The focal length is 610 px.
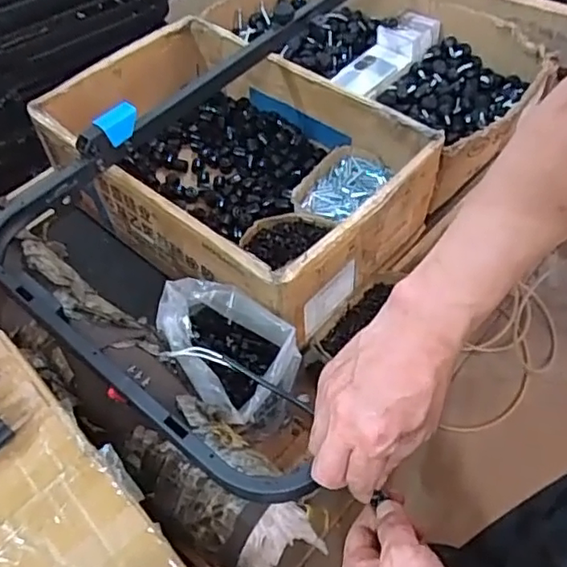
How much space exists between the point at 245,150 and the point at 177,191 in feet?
0.454

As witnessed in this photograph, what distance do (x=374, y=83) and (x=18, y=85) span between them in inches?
41.46

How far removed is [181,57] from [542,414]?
3.749ft

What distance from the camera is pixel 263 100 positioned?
1.067 meters

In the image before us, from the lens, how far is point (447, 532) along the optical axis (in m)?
1.398

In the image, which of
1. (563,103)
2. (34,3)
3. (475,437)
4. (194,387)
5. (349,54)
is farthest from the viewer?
(34,3)

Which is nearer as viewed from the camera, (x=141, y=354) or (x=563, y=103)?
(x=563, y=103)

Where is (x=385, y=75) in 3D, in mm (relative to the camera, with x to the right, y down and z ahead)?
(181, -372, 1101)

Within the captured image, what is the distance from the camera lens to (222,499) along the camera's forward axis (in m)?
0.533

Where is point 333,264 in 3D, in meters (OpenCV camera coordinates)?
(0.062, -0.023, 0.759)

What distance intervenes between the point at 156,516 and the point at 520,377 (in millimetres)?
1237

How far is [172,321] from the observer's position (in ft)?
2.247

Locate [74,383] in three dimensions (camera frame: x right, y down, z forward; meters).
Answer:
(-0.212, 0.102, 0.613)

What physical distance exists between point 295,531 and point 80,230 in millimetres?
635

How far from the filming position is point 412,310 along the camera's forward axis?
44.2 centimetres

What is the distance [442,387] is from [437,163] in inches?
18.94

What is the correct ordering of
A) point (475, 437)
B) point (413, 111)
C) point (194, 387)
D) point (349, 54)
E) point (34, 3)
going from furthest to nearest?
1. point (34, 3)
2. point (475, 437)
3. point (349, 54)
4. point (413, 111)
5. point (194, 387)

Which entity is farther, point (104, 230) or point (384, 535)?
point (104, 230)

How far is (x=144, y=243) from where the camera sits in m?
0.902

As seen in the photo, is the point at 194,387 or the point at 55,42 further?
the point at 55,42

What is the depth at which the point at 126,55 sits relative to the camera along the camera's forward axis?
1.049 meters

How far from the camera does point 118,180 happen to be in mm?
818

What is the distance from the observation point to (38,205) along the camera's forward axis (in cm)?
73.3
